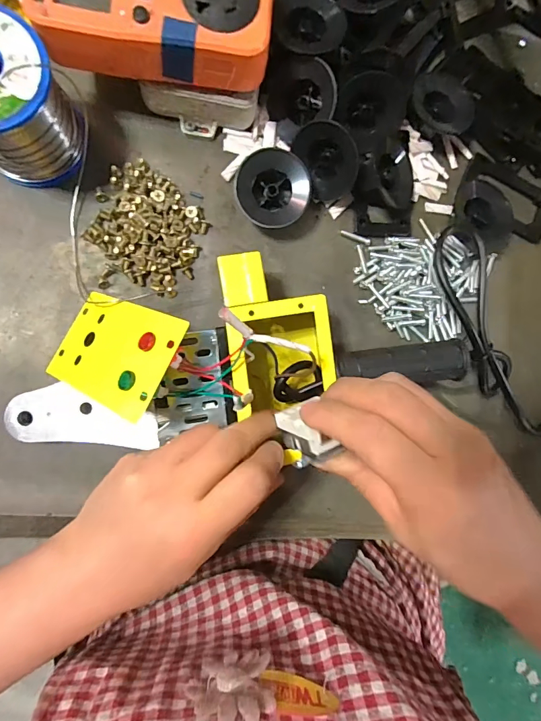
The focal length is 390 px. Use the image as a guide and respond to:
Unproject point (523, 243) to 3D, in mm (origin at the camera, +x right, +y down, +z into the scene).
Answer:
(200, -92, 310)

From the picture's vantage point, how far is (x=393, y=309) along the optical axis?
288 millimetres

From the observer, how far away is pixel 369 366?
249mm

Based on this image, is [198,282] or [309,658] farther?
[198,282]

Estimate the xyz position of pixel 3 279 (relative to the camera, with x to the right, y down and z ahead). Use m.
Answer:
(-0.171, -0.052, 0.251)

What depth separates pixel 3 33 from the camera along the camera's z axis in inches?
7.85

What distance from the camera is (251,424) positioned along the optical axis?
0.700 feet

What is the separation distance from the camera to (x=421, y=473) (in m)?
0.160

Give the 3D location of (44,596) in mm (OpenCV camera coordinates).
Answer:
(-109, 114, 190)

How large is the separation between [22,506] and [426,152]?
0.373 meters

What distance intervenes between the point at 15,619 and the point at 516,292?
380 mm

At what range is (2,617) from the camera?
0.612 feet

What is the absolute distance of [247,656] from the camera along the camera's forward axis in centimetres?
18.1

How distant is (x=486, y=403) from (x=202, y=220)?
0.815ft

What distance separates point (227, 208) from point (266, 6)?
110mm

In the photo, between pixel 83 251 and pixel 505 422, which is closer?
pixel 83 251

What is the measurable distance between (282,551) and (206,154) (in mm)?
299

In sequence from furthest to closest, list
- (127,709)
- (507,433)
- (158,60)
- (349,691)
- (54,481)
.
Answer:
1. (507,433)
2. (54,481)
3. (158,60)
4. (349,691)
5. (127,709)

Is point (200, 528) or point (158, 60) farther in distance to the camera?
point (158, 60)

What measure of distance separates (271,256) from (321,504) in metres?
0.181

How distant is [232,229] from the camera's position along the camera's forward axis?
0.276 m

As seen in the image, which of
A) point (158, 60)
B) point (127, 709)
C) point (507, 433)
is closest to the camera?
point (127, 709)

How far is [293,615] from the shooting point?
222 millimetres
